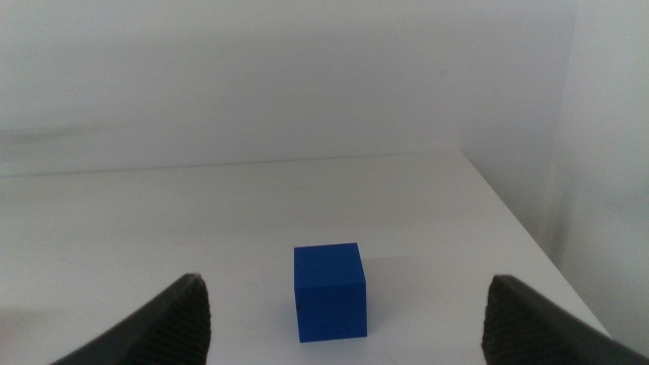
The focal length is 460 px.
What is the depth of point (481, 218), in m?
0.48
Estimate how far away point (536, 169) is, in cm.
67.0
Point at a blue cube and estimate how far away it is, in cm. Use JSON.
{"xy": [330, 290], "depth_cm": 31.3}
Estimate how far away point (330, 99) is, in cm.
62.5
